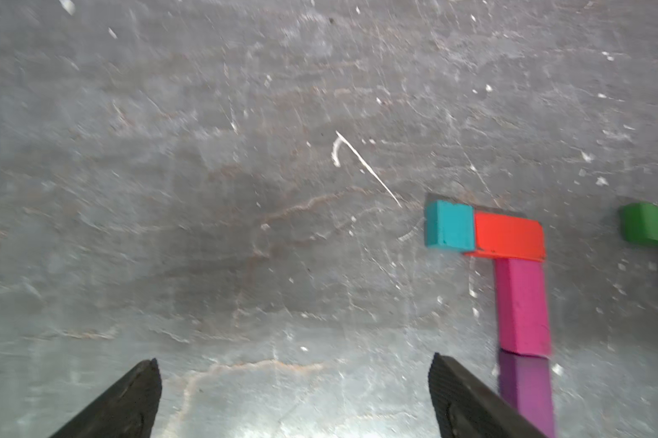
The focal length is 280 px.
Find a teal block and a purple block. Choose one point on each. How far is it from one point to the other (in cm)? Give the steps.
Teal block: pixel (448, 218), depth ≈ 19.9 cm
Purple block: pixel (524, 381), depth ≈ 18.9 cm
Gap across the image ≈ 11.2 cm
Depth gap = 19.9 - 18.9 = 1.0 cm
Straight-line distance = sqrt(gap across the image^2 + depth gap^2) = sqrt(11.2^2 + 1.0^2) = 11.2 cm
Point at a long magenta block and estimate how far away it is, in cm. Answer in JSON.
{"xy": [524, 332], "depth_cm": 19.4}
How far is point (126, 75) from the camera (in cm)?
18.8
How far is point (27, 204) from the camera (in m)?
0.162
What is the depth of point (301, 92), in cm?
21.2
